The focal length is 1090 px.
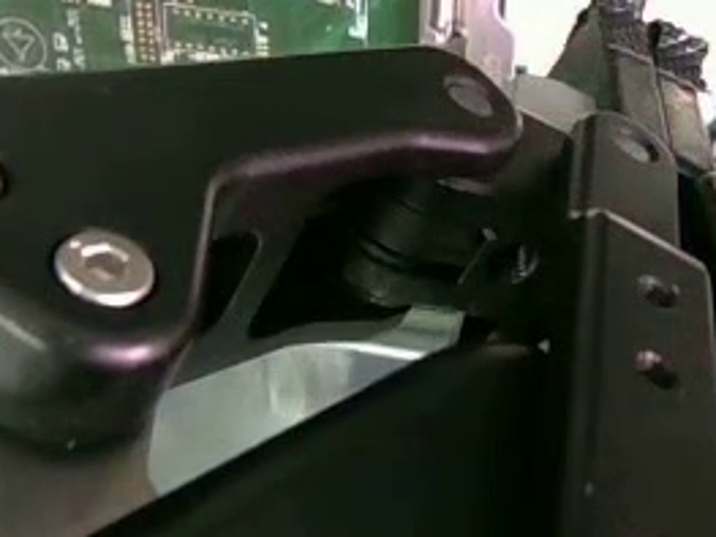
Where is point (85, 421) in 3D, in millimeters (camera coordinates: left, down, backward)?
(17, 10, -75)

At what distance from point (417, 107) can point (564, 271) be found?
0.023 m

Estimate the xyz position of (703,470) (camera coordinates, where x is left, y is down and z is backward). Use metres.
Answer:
(-0.023, 0.014, -0.072)

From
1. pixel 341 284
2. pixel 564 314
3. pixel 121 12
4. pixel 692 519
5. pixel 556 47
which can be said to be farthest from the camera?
pixel 121 12

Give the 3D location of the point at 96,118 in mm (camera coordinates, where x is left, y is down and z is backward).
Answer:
(20, -12, -88)

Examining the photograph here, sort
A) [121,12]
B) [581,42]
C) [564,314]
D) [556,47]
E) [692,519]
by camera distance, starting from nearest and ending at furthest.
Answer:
[692,519] < [564,314] < [581,42] < [556,47] < [121,12]

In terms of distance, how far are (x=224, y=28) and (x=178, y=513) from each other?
175mm

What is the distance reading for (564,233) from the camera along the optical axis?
0.100 metres

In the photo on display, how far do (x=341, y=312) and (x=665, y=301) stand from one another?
0.032 m

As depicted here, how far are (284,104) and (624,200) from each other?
0.112ft

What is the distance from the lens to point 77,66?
25.2 centimetres

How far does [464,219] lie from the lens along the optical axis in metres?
0.109

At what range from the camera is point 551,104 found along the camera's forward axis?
0.424 feet

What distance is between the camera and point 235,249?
0.098 metres

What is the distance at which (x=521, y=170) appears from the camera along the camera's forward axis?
0.113 meters

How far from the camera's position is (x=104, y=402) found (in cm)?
7.4

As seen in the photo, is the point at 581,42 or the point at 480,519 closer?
the point at 480,519

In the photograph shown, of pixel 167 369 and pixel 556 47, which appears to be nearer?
pixel 167 369

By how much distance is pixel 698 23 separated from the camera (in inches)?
7.54

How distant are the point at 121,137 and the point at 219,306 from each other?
1.8cm

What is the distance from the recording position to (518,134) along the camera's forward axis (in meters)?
0.112
